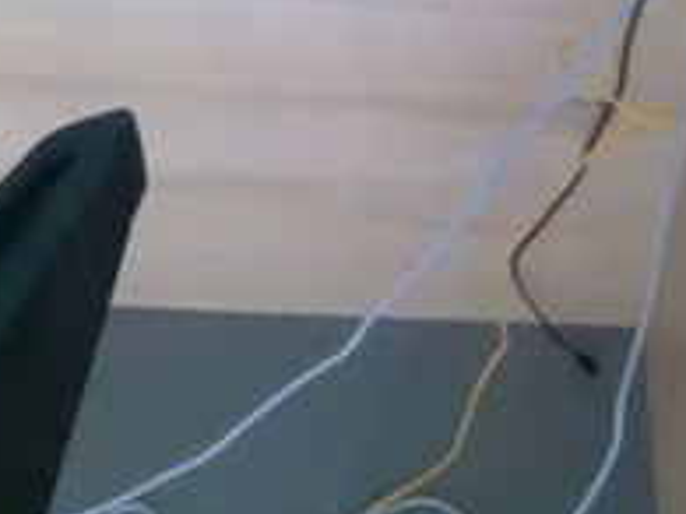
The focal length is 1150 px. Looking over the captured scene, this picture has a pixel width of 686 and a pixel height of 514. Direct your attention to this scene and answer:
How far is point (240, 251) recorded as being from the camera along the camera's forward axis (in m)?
1.230

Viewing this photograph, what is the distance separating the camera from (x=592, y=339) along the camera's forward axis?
1234mm

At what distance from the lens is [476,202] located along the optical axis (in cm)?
114.2

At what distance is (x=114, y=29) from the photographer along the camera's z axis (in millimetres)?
1037

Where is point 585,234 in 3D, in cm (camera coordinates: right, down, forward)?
(24.0, -2.0, 114.9)

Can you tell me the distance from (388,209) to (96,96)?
28.6 cm

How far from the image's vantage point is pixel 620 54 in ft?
3.226

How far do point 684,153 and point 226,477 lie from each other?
0.528 metres

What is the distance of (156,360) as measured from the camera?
4.136 feet

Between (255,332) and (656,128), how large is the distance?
0.478 metres

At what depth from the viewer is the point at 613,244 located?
1158 millimetres

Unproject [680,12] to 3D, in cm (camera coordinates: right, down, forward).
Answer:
(27.6, -19.7, 93.9)

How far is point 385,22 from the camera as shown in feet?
3.264

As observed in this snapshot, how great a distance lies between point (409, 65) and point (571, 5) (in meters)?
0.151

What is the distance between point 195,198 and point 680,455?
1.692ft

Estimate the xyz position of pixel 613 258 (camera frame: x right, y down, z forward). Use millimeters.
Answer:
(273, 4, 1172)

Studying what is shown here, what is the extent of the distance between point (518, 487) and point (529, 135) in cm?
33.9

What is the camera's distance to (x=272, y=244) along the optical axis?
1220 millimetres
